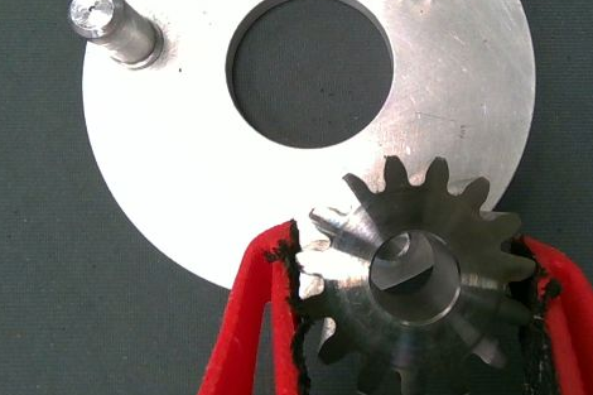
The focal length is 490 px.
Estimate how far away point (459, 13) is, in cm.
14.4
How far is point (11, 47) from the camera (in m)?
0.148
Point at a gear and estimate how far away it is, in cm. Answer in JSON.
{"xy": [406, 279], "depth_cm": 9.3}
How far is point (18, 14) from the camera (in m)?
0.150
